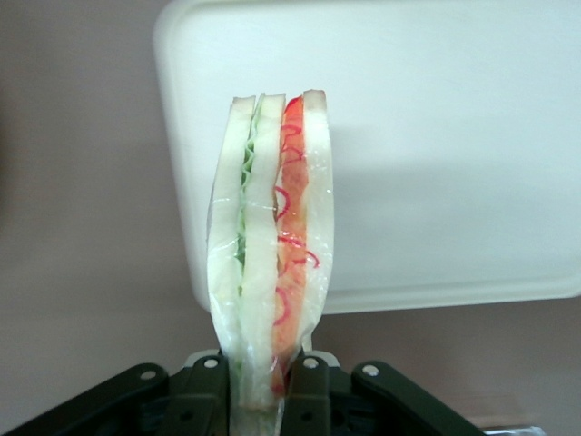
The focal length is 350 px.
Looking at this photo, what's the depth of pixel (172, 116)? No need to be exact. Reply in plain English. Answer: Measured from the camera, pixel (172, 116) is 28 cm away.
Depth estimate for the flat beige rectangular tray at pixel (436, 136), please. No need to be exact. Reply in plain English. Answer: The photo places the flat beige rectangular tray at pixel (436, 136) at a depth of 29 cm.
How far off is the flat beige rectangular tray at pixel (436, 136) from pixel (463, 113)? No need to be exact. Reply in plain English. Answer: In the real scene, pixel (463, 113) and the flat beige rectangular tray at pixel (436, 136) are separated by 3 cm, point to point.
